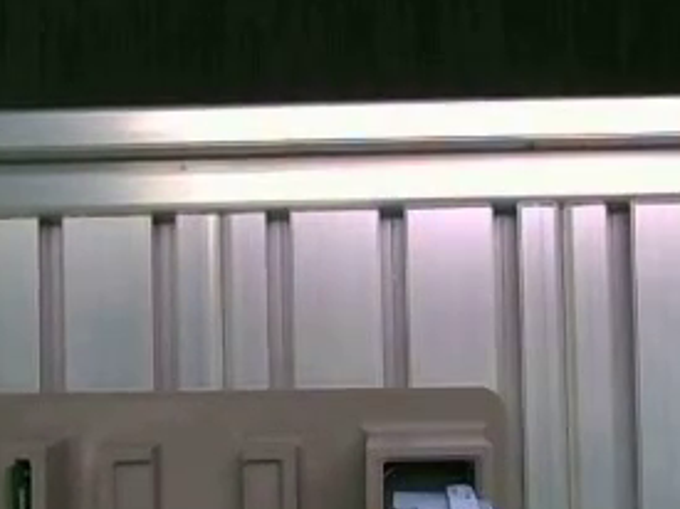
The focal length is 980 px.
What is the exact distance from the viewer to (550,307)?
0.338 meters

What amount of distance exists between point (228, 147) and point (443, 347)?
10.2 cm

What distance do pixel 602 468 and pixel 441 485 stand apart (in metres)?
0.068

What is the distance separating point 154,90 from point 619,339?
0.898m

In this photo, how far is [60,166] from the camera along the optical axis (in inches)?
13.66

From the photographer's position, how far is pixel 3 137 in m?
0.346

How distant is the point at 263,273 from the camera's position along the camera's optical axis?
1.122ft

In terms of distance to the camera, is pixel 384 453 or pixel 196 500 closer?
pixel 384 453

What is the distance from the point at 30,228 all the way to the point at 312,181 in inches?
3.89

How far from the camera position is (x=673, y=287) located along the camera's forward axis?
33.6 cm

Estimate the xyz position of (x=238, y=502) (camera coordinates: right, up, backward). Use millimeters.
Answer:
(-33, -83, -327)

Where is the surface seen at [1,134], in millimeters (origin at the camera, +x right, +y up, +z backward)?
(-116, 41, -347)

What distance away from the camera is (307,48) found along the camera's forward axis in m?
1.143

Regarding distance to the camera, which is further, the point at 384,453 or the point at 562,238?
the point at 562,238

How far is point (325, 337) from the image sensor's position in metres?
0.340

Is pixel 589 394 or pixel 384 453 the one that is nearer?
pixel 384 453

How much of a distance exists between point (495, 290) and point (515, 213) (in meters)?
0.028

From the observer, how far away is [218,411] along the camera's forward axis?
1.084 ft

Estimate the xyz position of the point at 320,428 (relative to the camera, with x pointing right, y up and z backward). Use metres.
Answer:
(-0.006, -0.059, -0.329)

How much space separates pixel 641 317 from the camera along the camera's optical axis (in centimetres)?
33.6

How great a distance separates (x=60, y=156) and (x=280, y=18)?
2.738 ft
